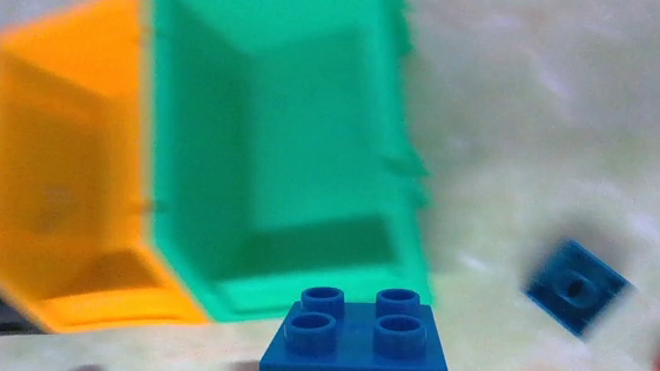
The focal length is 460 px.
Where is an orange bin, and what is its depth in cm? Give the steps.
Location: (61, 207)
Opposite edges: (35, 22), (96, 327)
Size in the image = √((96 − 35)² + (327 − 22)²) = 311 px
Actual size ≈ 18.1 cm
Depth = focal length × actual size ÷ size in the image = 460 × 18.1 ÷ 311 = 26.8 cm
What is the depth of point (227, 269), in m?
0.25
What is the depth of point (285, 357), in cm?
7.5
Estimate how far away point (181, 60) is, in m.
0.23
